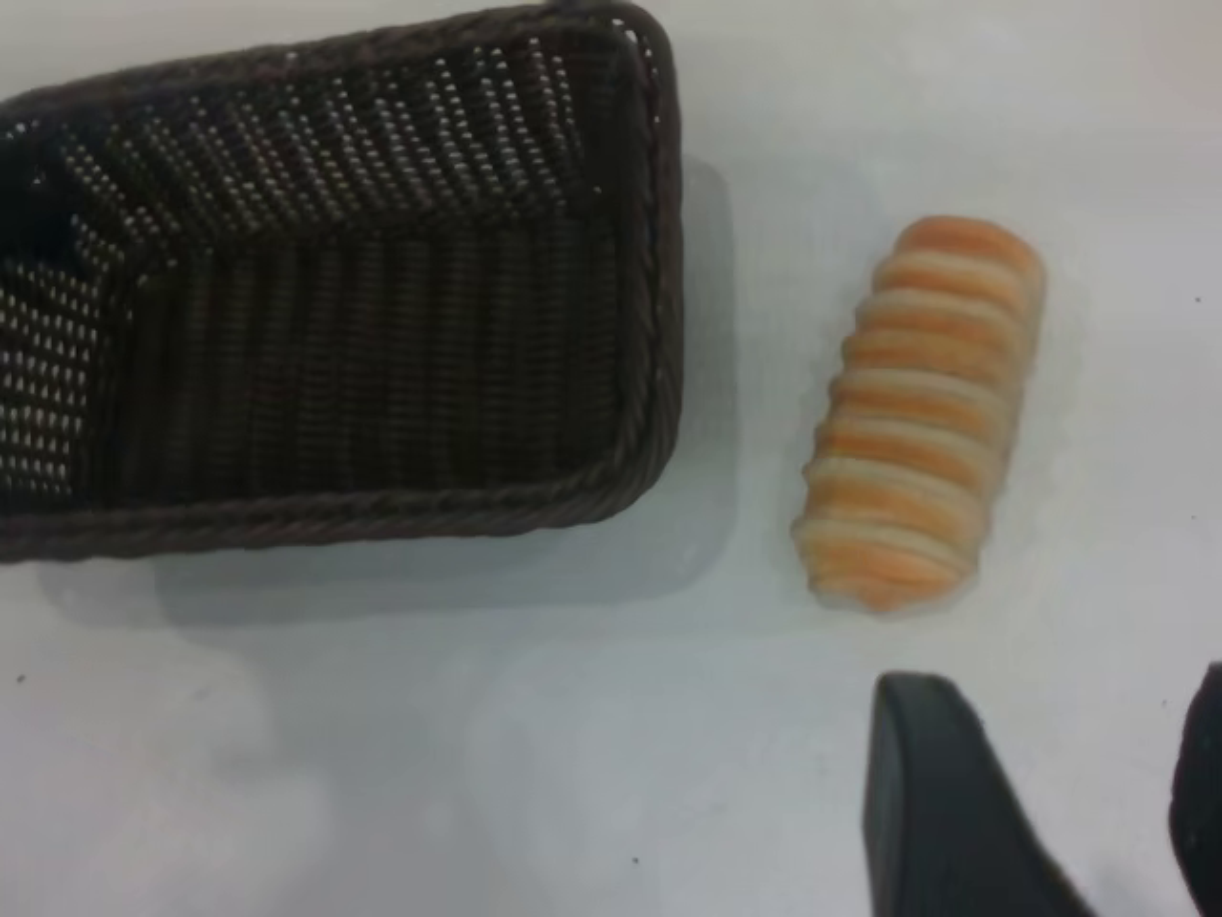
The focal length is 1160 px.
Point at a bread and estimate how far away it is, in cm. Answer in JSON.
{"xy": [905, 472], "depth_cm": 37.7}
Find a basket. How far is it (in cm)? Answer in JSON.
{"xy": [346, 287], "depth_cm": 50.9}
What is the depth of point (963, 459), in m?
0.377
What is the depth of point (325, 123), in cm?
46.2
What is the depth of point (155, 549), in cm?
38.8
